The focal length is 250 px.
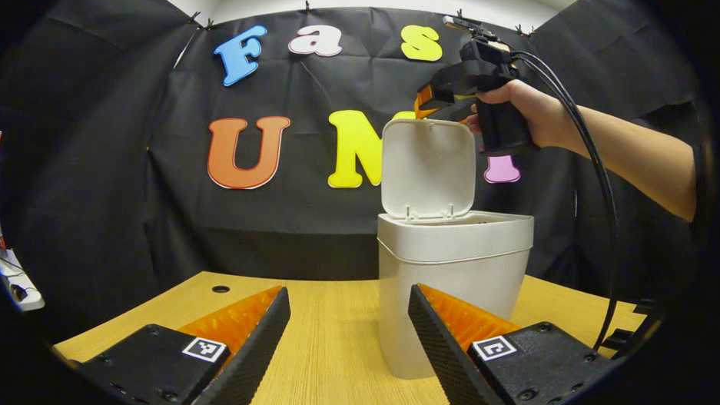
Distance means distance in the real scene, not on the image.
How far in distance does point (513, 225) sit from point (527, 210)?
2.327 ft

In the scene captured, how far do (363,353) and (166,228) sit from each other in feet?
2.636

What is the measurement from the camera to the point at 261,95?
0.774m

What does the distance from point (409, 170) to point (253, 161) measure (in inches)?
22.33

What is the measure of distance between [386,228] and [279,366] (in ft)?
1.033

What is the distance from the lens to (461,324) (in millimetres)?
99

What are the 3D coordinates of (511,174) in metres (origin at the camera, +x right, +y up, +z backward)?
(0.577, 0.113, -0.803)

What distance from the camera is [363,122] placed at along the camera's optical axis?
779 millimetres

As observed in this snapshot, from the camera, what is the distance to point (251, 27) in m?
0.760

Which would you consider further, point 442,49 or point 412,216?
point 442,49

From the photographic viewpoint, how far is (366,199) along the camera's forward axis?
779 millimetres

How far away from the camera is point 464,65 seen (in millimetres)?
254

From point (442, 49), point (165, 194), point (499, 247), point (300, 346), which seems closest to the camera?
point (499, 247)

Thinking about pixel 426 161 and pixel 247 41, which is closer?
pixel 426 161

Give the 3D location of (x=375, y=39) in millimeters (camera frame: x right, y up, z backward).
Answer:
(70, 755, -800)

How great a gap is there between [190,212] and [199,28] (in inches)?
40.14

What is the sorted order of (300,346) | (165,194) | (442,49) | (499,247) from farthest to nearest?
(442,49), (165,194), (300,346), (499,247)

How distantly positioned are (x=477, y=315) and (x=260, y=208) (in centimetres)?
74.5

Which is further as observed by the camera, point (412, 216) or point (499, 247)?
point (412, 216)

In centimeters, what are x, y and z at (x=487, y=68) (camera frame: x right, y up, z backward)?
(17.0, 19.6, -24.4)

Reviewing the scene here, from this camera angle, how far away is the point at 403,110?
799 millimetres

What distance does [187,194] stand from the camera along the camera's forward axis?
710 millimetres

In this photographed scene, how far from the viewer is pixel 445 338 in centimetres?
8.8
